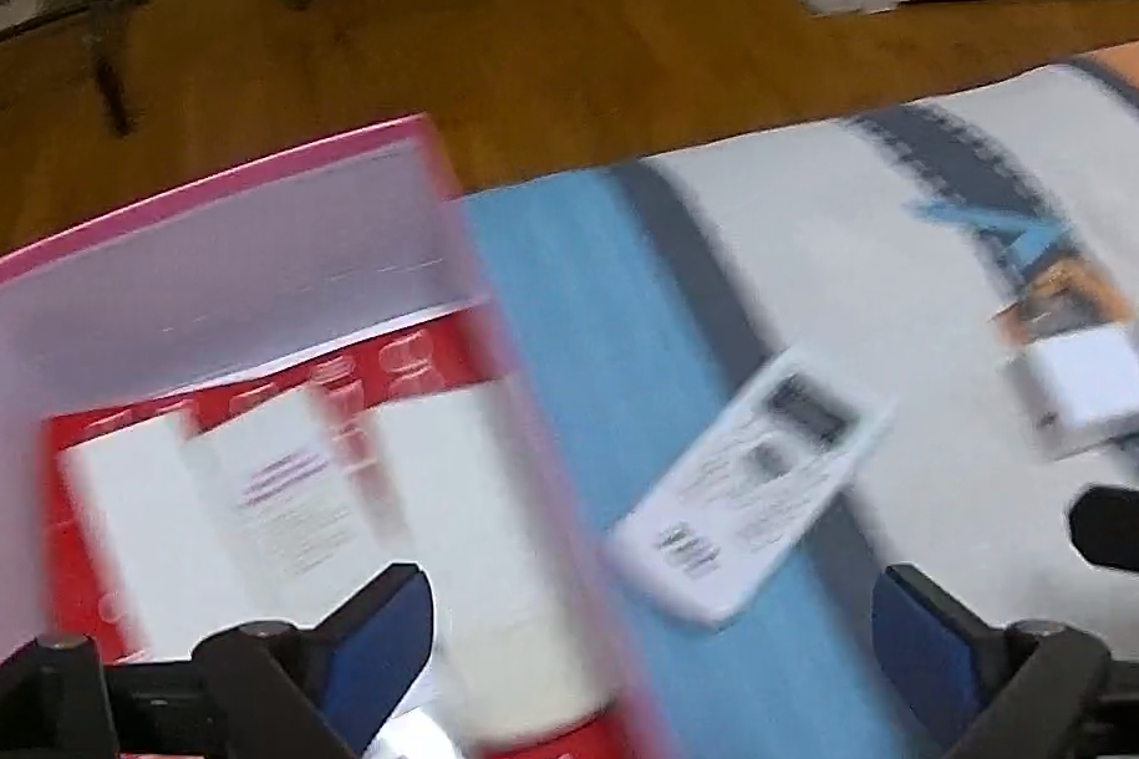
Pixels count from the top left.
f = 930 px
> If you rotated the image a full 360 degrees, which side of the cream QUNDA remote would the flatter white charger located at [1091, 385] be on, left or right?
right
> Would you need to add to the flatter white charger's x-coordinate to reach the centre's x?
no
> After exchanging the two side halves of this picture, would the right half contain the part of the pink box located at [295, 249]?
yes
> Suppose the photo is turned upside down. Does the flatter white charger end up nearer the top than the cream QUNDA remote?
no
